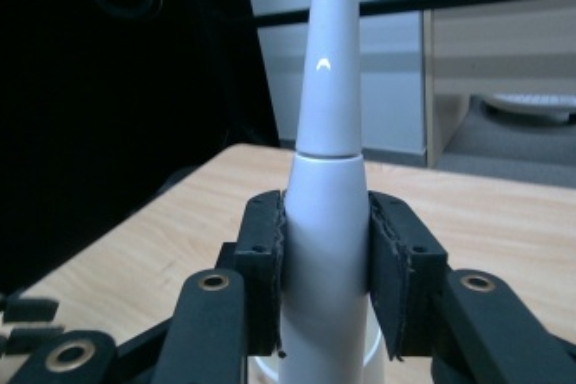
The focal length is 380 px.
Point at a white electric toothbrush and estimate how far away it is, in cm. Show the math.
Position in the image: (326, 194)
Edges: (285, 198), (367, 200)
Apparent span = sqrt((367 - 285)^2 + (200 - 198)^2) = 82 px
True span: about 2.0 cm
Distance from the camera = focal length * true span / apparent span = 380 * 2.0 / 82 = 9.3 cm
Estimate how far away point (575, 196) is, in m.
0.391
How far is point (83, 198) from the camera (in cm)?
122.5
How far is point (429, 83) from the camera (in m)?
1.308
